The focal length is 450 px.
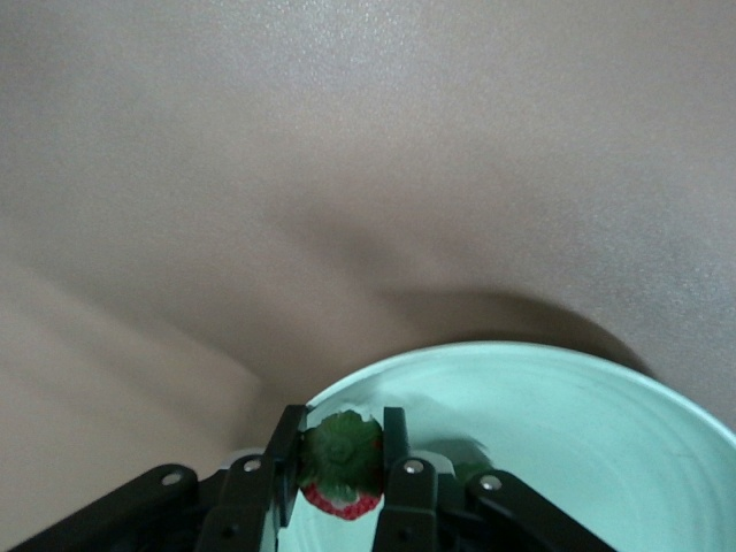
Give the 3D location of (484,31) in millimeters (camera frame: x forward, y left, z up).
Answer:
(135, -34, 76)

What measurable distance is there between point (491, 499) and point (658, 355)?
99 mm

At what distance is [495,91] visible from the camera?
14.0 cm

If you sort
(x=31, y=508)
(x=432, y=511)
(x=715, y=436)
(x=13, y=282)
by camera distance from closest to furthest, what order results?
(x=432, y=511) < (x=715, y=436) < (x=13, y=282) < (x=31, y=508)

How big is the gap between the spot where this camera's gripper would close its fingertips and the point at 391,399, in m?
0.026

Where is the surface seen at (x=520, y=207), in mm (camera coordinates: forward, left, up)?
(150, -50, 25)

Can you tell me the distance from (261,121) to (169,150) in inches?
1.42

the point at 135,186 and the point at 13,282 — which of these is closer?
the point at 135,186

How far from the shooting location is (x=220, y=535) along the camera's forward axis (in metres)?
0.085

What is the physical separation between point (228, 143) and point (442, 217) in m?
0.079

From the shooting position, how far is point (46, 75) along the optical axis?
6.08 inches

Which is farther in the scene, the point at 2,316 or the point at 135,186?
the point at 2,316

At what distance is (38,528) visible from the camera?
232mm

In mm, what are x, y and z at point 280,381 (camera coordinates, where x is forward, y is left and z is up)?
(184, 38, -42)

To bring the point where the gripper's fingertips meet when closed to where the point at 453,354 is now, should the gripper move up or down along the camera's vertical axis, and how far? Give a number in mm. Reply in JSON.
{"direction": "up", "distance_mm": 36}

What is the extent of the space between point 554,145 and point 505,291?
5.2 cm

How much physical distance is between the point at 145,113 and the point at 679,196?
18.2 cm

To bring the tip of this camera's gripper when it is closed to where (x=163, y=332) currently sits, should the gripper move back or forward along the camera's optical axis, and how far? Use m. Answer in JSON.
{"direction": "forward", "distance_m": 0.019}

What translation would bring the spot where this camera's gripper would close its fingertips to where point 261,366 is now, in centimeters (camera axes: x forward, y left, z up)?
(1.9, 3.5, 2.7)

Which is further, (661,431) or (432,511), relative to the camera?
(661,431)

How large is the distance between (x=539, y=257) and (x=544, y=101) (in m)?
0.051

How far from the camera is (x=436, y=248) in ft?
0.520

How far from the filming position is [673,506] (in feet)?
0.571

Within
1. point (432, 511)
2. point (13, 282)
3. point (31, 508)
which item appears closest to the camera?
point (432, 511)

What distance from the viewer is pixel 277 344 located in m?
0.179

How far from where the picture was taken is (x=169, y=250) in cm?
17.1

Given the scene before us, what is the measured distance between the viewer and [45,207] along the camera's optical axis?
0.562 ft
